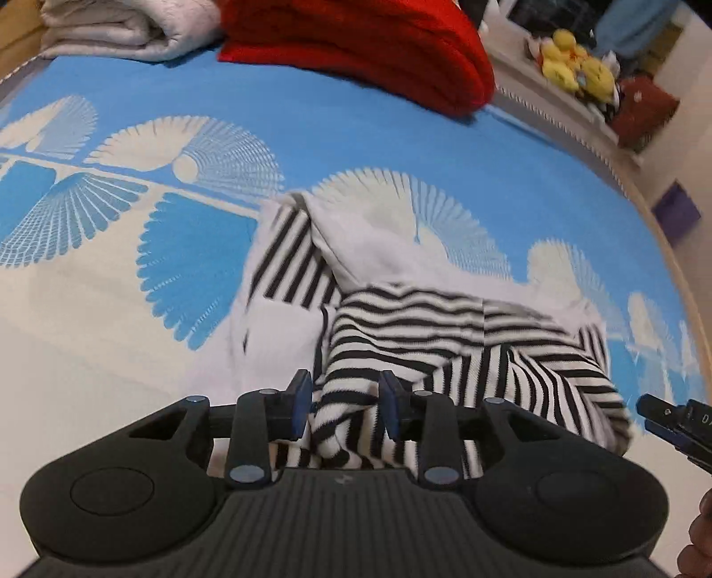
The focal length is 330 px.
does the folded red knit at (369, 48) sit closer to the lens than the spot at (225, 101) does
Answer:
No.
does the spot at (246, 144) sit closer to the lens than the spot at (232, 483) does
Answer:
No.
does the spot at (562, 74) sit closer to the lens than the spot at (289, 328) does
Answer:
No.
